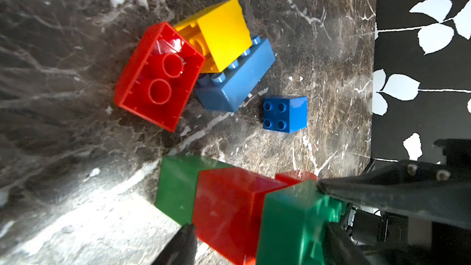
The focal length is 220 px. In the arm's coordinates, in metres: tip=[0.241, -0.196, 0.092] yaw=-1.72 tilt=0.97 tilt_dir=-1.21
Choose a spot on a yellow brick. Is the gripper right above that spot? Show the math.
Yellow brick: at (223, 35)
Spot straight below the gripper: (256, 231)
Gap right in the picture: about 0.025 m, ignoring height (the point only appears left of the landing spot because of the viewpoint)
Gap up in the picture: about 0.092 m
Picture right, in the arm's axes = (cos(yaw), sin(yaw)) = (cos(-1.72), sin(-1.72)) = (-0.149, -0.989)
Picture up, in the arm's axes = (-sin(yaw), cos(yaw)) = (0.989, -0.149)
Move = gap right * picture right + gap up * picture up = 0.025 * (-0.149, -0.989) + 0.092 * (0.989, -0.149) = (0.087, -0.038) m
Target = tip + move = (0.241, -0.196) + (0.087, -0.038) = (0.328, -0.234) m
Distance to move = sqrt(0.087^2 + (-0.038)^2) = 0.095 m
Lined up (within 0.02 m)? 0.095 >= 0.02, so no
